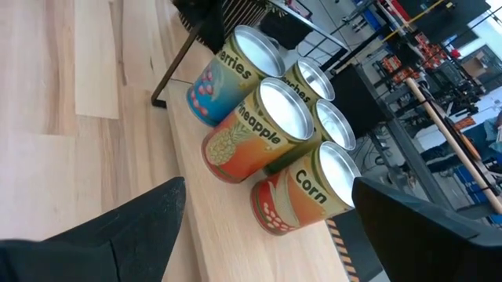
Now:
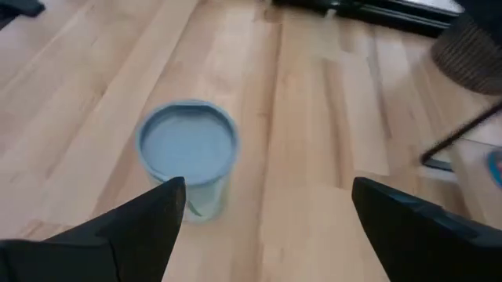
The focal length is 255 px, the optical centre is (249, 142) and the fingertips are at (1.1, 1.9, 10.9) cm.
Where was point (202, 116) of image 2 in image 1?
out of view
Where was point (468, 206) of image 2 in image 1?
[175, 143]
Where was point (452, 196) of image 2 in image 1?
[169, 133]
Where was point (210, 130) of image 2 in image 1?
out of view
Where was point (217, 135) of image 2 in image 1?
out of view
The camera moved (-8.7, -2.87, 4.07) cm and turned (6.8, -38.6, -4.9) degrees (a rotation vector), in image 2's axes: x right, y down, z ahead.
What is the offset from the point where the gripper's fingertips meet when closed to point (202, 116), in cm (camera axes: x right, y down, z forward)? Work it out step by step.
Same point in image 1: out of view, so can't triangulate
Depth ~ 17.7 cm
Right of the camera = (x - centre x) * depth / focal length = (202 - 249) * 17.7 / 255 = -3.3 cm
Down from the camera = (y - centre y) * depth / focal length = (116 - 142) * 17.7 / 255 = -1.8 cm
From the fingertips = (right, down, depth) - fingertips = (-3.3, -1.8, 17.7) - (1.1, 1.9, 10.9) = (-4.4, -3.7, 6.8) cm
Would closing now pinch that exact spot? no
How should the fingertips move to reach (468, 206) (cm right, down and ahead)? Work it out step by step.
Same point in image 1: (175, 143)
Lens distortion: small
With the camera's turn undone = (175, 143) rotated by (-6.8, 38.6, 4.9) degrees = (353, 176)
Shift in x = 353 - 468 = -115 px
Pixels from centre = 353 - 249 = 104 px
Depth = (focal length * move right - pixels from centre * move ahead) / shift = (255 * (-8.7) - 104 * 4.07) / (-115) = (-2218.5 - 423.28) / (-115) = -2641.78 / (-115) = 23.0 cm
Right of the camera ~ 20.0 cm
Down from the camera ~ 5.9 cm
From the fingertips = (right, down, depth) - fingertips = (20.0, 5.9, 23.0) - (1.1, 1.9, 10.9) = (18.9, 4.0, 12.1) cm
Would closing now pinch that exact spot? no
